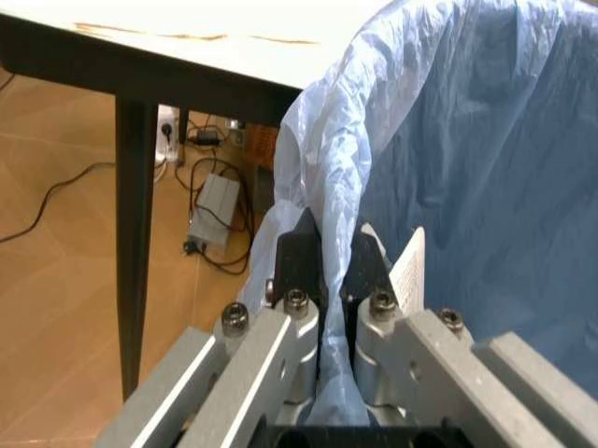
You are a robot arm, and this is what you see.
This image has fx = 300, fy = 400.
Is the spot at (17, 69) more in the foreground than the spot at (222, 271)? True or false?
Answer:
true
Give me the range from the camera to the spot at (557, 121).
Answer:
about 16.8 centimetres
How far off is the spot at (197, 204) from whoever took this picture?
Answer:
about 108.0 centimetres
